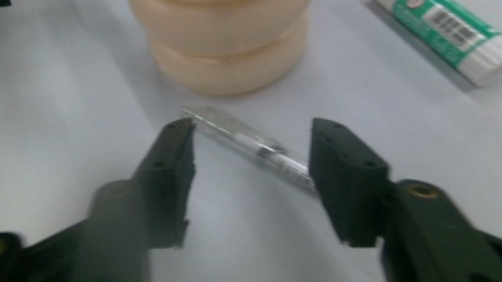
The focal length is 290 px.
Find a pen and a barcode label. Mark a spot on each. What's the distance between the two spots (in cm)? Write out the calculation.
Pen: pixel (219, 125), depth ≈ 16.9 cm
Barcode label: pixel (450, 25), depth ≈ 16.2 cm
Difference in the image plane ≈ 14.2 cm
Depth difference = 16.9 − 16.2 = 0.7 cm
Straight-line distance = √(difference in the image plane² + depth difference²) = √(14.2² + 0.7²) = 14.2 cm
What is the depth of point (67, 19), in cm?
24.3
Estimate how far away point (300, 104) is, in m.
0.171
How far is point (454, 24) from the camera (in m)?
0.161
